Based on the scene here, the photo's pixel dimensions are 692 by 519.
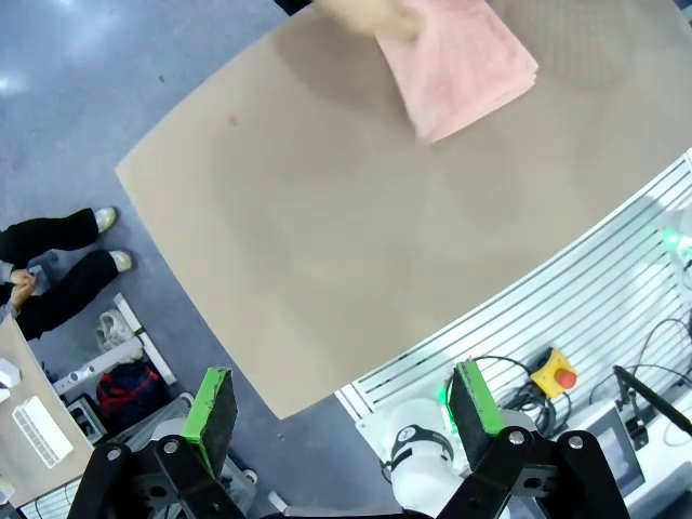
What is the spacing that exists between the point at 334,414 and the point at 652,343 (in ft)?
4.430

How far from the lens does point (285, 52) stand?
1.978 feet

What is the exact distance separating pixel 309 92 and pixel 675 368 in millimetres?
1074

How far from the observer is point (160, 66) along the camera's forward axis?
1506 millimetres

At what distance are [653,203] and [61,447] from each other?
1.898 meters

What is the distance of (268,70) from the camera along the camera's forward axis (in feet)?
2.006

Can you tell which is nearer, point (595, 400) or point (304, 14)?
point (304, 14)

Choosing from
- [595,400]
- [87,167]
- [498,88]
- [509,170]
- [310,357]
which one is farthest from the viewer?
[87,167]

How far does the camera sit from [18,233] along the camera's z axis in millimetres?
1158

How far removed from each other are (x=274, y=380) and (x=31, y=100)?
7.422 ft

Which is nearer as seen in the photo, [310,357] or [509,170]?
[509,170]

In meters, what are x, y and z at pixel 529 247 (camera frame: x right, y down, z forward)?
(0.307, -0.032, 0.606)

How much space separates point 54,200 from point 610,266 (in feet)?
7.801

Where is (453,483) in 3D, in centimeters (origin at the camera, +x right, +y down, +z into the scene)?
(17.3, 34.7, 54.4)

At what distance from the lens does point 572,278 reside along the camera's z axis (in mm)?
738

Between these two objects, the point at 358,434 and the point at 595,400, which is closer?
the point at 595,400

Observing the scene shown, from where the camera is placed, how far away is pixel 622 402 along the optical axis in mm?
722

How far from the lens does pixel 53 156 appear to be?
164.6 cm

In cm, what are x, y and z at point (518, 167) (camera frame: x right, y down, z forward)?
(28.4, -16.3, 58.9)

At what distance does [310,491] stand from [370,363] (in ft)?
4.990

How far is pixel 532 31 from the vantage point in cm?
54.3

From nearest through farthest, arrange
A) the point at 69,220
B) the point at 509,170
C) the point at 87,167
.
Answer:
the point at 509,170 → the point at 69,220 → the point at 87,167

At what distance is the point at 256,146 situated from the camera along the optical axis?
635 mm
